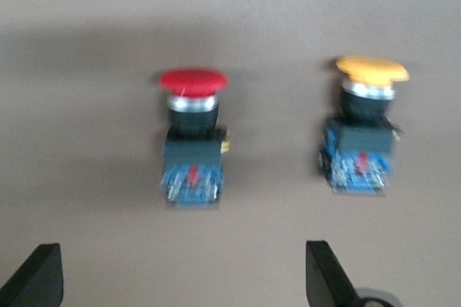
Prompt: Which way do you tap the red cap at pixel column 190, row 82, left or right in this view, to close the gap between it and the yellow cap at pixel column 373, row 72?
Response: Right.

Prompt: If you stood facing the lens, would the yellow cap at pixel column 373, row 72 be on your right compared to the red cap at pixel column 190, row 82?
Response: No.

